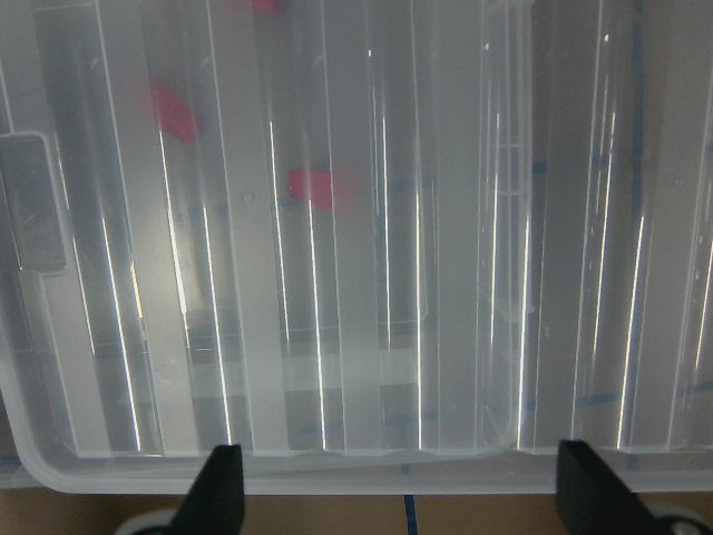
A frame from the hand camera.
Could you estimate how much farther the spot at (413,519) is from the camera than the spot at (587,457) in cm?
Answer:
Approximately 42.0 cm
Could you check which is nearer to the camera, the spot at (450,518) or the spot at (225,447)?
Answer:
The spot at (225,447)
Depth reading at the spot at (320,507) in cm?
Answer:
Approximately 54.8 cm
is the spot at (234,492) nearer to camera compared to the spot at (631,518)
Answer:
No
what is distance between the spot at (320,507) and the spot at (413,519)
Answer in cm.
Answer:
Approximately 10.2 cm
